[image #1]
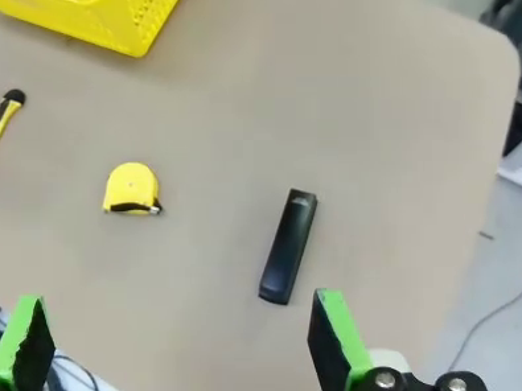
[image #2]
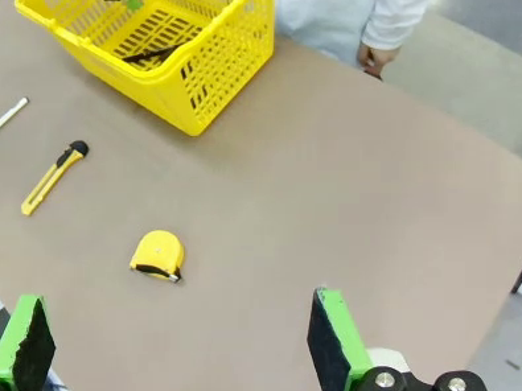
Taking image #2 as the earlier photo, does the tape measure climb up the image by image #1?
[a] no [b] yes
b
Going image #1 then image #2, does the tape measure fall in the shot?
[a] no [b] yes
b
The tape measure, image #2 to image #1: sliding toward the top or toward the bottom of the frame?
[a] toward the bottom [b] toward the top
b
